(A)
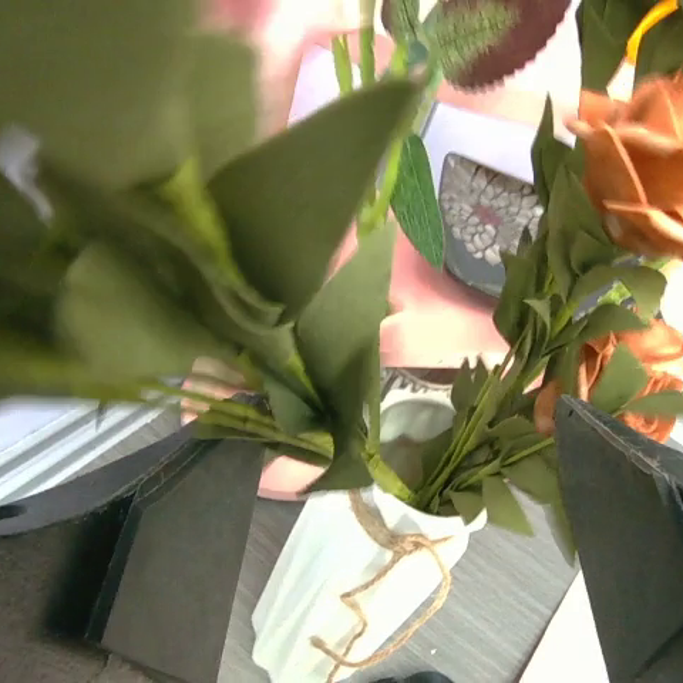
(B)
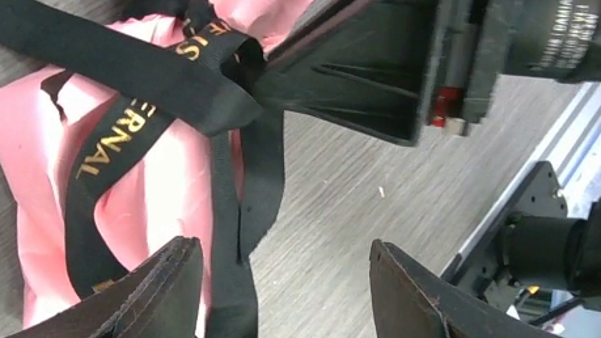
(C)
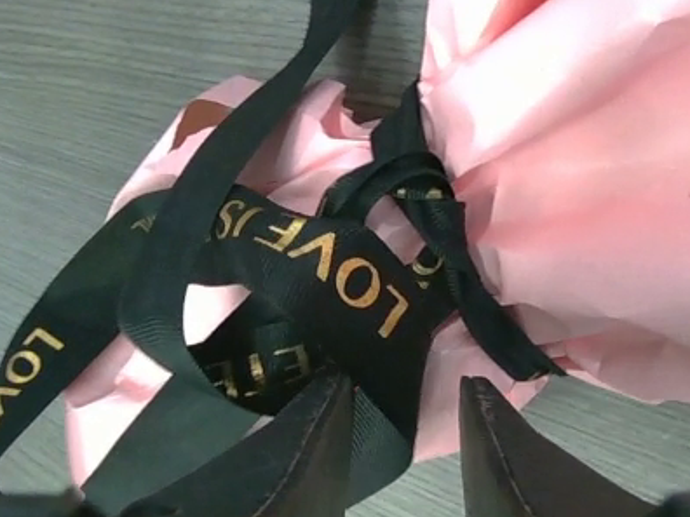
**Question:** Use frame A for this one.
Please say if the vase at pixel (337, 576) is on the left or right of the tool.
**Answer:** left

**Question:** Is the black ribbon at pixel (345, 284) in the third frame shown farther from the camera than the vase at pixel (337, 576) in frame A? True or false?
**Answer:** False

